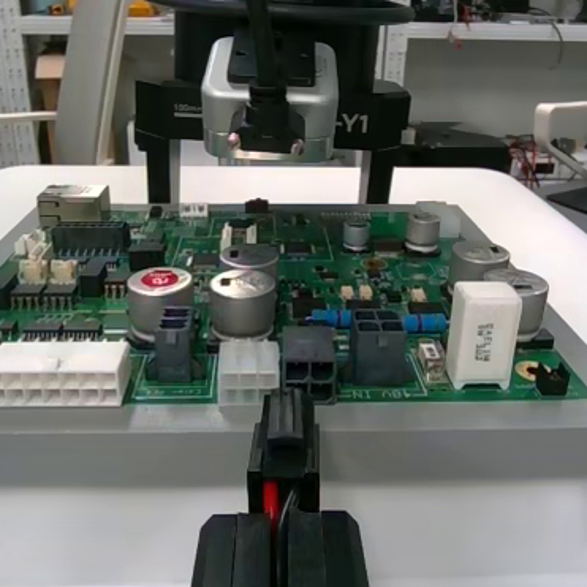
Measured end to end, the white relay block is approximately 2.5 cm.
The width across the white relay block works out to 1.6 cm.
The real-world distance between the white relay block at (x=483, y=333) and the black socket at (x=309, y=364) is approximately 4.2 cm.
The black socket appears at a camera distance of 14.6 cm.
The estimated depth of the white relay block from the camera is 14.6 cm.
